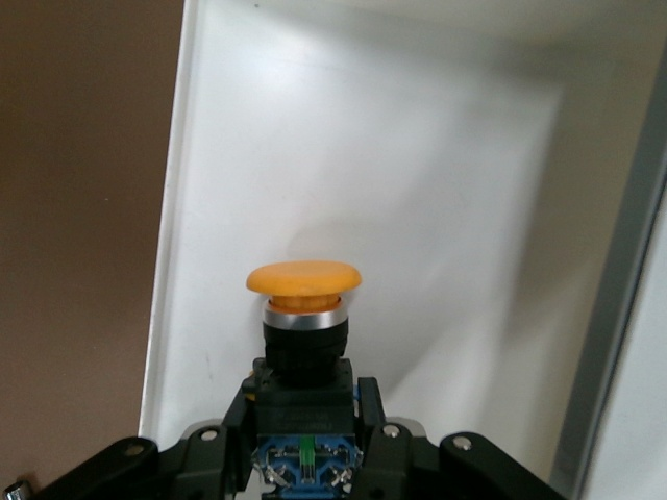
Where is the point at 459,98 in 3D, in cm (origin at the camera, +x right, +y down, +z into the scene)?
(4.9, -6.1, 15.8)

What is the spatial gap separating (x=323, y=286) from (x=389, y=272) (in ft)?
0.157

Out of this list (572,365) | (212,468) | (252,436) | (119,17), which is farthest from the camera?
(119,17)

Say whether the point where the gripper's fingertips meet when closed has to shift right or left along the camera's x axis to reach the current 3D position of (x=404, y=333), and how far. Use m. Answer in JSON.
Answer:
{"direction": "right", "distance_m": 0.041}

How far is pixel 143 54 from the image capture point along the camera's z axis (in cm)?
35.3

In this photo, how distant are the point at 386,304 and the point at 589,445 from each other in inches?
3.47

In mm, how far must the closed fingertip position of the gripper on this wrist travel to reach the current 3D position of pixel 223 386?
40

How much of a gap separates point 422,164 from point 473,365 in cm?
9.4

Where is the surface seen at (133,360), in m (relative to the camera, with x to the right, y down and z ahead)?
(-0.202, 0.109, 0.400)

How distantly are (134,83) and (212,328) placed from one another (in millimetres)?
290

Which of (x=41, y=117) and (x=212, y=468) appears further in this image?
(x=41, y=117)

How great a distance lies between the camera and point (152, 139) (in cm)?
36.5

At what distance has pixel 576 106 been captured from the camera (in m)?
0.160

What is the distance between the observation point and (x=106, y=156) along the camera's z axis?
0.366 meters

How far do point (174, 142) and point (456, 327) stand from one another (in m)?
0.140

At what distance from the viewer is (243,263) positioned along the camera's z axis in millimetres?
165

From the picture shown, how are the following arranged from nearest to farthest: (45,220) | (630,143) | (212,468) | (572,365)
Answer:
(212,468) → (630,143) → (572,365) → (45,220)

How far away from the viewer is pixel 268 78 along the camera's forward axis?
0.151m

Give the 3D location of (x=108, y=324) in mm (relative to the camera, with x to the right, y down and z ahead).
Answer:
(-223, 71, 393)

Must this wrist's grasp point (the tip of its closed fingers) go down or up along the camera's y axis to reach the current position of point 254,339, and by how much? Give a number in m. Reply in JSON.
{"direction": "up", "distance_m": 0.022}

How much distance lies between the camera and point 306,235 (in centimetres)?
16.5

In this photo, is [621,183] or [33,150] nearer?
[621,183]

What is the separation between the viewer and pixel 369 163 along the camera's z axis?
0.161m

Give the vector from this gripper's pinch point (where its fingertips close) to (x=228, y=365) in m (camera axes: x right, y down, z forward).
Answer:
(-0.035, -0.011, 0.010)

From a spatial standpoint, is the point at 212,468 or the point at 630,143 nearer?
the point at 212,468

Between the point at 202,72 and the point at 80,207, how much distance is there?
0.294m

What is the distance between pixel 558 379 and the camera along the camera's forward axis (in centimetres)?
18.5
